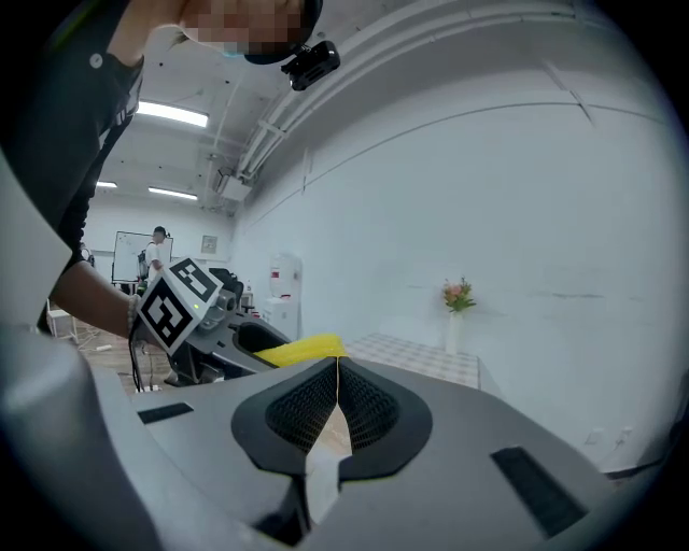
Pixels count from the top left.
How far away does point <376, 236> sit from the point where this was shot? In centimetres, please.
99.6
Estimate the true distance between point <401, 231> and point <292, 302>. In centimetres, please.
114.5
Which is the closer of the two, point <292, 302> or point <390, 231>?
point <390, 231>
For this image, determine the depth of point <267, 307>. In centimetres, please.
144.0
